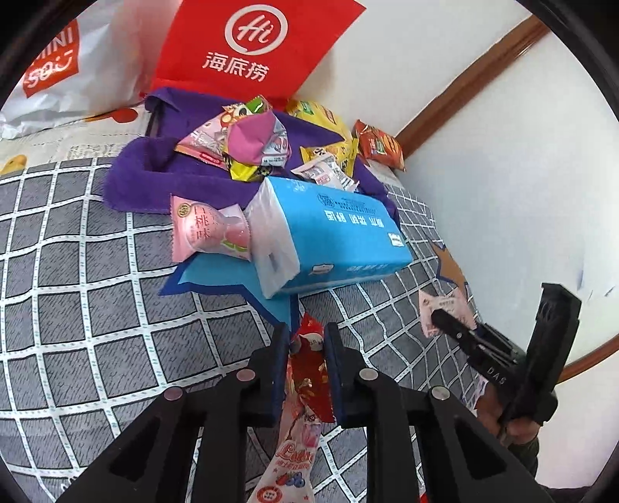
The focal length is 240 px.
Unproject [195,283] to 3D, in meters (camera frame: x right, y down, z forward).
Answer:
(-0.079, 0.010, 0.159)

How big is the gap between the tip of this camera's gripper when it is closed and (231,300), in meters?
0.07

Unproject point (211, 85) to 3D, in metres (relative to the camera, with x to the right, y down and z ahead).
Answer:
(-0.133, -0.261, 0.243)

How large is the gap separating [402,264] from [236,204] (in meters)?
0.17

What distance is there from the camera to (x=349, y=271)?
191mm

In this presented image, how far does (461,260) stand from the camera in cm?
57.4

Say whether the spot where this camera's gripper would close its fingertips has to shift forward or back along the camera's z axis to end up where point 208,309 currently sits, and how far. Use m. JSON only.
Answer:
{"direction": "forward", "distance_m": 0.025}

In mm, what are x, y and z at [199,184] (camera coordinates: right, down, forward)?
(-82, -66, 165)

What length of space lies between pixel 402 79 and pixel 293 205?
0.57 metres

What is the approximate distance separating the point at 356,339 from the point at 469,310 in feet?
0.47

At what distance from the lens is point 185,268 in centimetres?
15.9

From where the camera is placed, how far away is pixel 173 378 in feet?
0.39

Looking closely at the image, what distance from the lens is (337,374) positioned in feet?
0.26

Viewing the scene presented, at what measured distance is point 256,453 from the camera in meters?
0.12

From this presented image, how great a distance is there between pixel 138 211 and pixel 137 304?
0.08 m

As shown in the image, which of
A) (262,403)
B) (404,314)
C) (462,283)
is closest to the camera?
(262,403)

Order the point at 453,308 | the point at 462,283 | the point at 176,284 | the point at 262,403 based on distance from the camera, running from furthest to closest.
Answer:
the point at 462,283
the point at 453,308
the point at 176,284
the point at 262,403

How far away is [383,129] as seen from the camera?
59.7 cm

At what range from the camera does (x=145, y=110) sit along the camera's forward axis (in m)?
0.22

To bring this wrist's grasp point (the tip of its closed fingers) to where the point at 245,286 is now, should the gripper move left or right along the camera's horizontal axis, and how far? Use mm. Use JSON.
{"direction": "left", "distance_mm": 46}

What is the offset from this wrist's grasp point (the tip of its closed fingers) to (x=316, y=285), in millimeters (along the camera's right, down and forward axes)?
(10, -21, 66)

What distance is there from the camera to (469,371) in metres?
0.30

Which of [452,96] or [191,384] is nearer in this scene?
[191,384]

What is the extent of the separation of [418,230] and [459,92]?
489 mm

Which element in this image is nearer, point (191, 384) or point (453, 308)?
point (191, 384)

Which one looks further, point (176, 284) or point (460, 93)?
point (460, 93)

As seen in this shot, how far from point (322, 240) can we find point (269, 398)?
0.397ft
